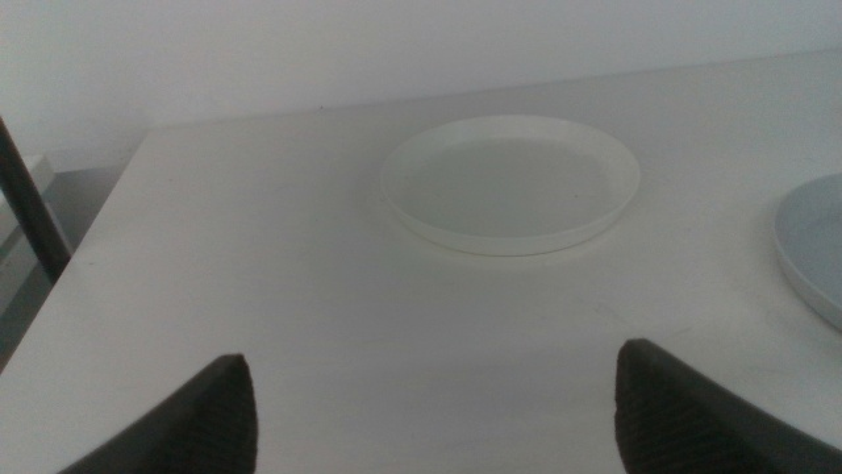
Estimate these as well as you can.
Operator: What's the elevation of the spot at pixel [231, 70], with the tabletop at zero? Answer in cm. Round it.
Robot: 5
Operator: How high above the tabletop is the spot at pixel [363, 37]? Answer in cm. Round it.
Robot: 7
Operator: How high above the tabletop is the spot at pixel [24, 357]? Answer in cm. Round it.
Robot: 0
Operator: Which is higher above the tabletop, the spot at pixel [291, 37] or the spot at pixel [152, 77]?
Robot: spot at pixel [291, 37]
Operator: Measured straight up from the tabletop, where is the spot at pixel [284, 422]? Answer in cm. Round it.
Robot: 0
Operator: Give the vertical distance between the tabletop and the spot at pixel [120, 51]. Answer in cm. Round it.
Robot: 8
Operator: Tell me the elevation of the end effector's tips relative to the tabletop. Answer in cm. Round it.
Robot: 14
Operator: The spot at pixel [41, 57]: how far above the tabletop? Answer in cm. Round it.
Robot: 8
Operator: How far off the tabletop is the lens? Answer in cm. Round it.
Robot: 23
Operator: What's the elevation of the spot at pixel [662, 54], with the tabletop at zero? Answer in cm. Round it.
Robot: 2
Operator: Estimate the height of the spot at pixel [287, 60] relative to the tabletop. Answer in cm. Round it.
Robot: 6
